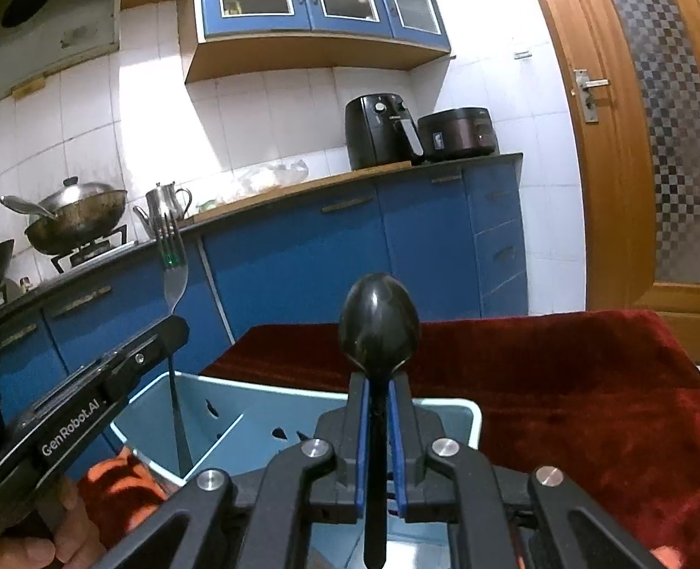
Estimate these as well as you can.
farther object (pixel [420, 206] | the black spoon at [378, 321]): Pixel [420, 206]
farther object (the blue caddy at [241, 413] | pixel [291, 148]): Pixel [291, 148]
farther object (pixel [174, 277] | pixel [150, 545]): Pixel [174, 277]
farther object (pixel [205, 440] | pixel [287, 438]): Pixel [205, 440]
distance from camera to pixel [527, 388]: 25.2 cm
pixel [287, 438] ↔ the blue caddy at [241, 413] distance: 3.0 cm
